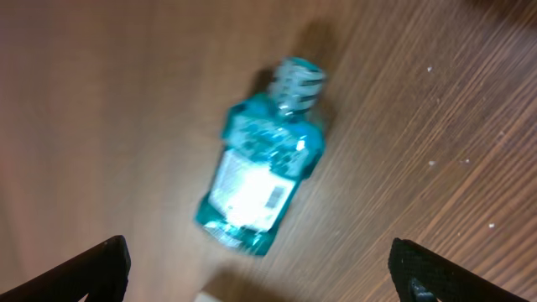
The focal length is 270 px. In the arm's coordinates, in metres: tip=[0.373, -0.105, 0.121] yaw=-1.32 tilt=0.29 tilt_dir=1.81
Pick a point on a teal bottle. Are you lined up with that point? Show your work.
Teal bottle: pixel (273, 150)
Spot straight below the gripper: (310, 142)
Offset right in the image ≈ -0.025 m
Offset up in the image ≈ -0.007 m
Image right, in the arm's axes = (cos(yaw), sin(yaw)) = (cos(-1.32), sin(-1.32)) = (0.248, -0.969)
Image up, in the arm's axes = (-sin(yaw), cos(yaw)) = (0.969, 0.248)
Move = offset right × image right + offset up × image up = -0.025 × (0.248, -0.969) + (-0.007) × (0.969, 0.248) = (-0.013, 0.022) m
Goal = tip + move = (0.373, -0.105) + (-0.013, 0.022) = (0.360, -0.083) m
Length of the move = √((-0.013)² + 0.022²) = 0.026 m
Lined up (within 0.02 m)? 0.026 ≥ 0.02, so no
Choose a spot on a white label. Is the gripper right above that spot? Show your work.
White label: pixel (250, 192)
Spot straight below the gripper: (310, 142)
Offset right in the image ≈ -0.042 m
Offset up in the image ≈ -0.045 m
Image right, in the arm's axes = (cos(yaw), sin(yaw)) = (cos(-1.32), sin(-1.32)) = (0.248, -0.969)
Image up, in the arm's axes = (-sin(yaw), cos(yaw)) = (0.969, 0.248)
Move = offset right × image right + offset up × image up = -0.042 × (0.248, -0.969) + (-0.045) × (0.969, 0.248) = (-0.054, 0.030) m
Goal = tip + move = (0.373, -0.105) + (-0.054, 0.030) = (0.319, -0.075) m
Length of the move = √((-0.054)² + 0.030²) = 0.062 m
Lined up (within 0.02 m)? 0.062 ≥ 0.02, so no
